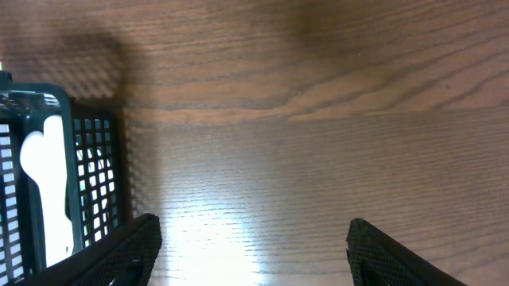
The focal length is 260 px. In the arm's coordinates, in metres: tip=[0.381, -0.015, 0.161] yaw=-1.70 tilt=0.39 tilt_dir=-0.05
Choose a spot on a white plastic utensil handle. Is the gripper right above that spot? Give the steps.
White plastic utensil handle: pixel (43, 151)
Spot straight below the gripper: (258, 169)
Offset right in the picture: about -0.221 m
Offset up in the picture: about 0.018 m
Picture right, in the arm's axes = (cos(yaw), sin(yaw)) = (cos(-1.70), sin(-1.70)) = (-0.129, -0.992)
Picture up, in the arm's axes = (-sin(yaw), cos(yaw)) = (0.992, -0.129)
Move = offset right * picture right + offset up * picture up = -0.221 * (-0.129, -0.992) + 0.018 * (0.992, -0.129) = (0.046, 0.217) m
New position = tip + move = (0.381, -0.015) + (0.046, 0.217) = (0.427, 0.202) m
Distance to move = sqrt(0.046^2 + 0.217^2) = 0.222 m
Lined up (within 0.02 m)? 0.222 >= 0.02, so no
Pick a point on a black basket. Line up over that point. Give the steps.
Black basket: pixel (20, 199)
Spot straight below the gripper: (258, 169)
Offset right in the picture: about -0.246 m
Offset up in the picture: about -0.032 m
Picture right, in the arm's axes = (cos(yaw), sin(yaw)) = (cos(-1.70), sin(-1.70)) = (-0.129, -0.992)
Picture up, in the arm's axes = (-sin(yaw), cos(yaw)) = (0.992, -0.129)
Move = offset right * picture right + offset up * picture up = -0.246 * (-0.129, -0.992) + (-0.032) * (0.992, -0.129) = (0.000, 0.248) m
New position = tip + move = (0.381, -0.015) + (0.000, 0.248) = (0.381, 0.233) m
Distance to move = sqrt(0.000^2 + 0.248^2) = 0.248 m
Lined up already (within 0.02 m)? 0.248 >= 0.02, so no
